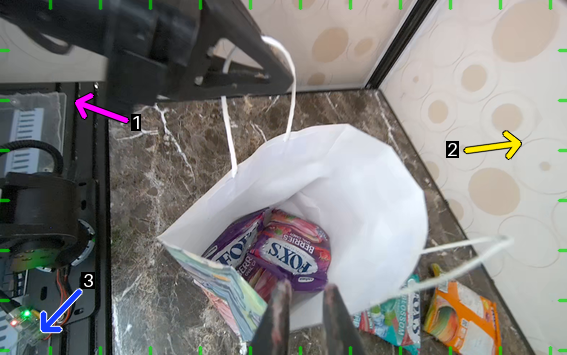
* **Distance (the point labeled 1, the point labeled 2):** 35 inches
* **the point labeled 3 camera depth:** 13 inches
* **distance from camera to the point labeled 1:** 20 inches
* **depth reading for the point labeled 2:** 18 inches
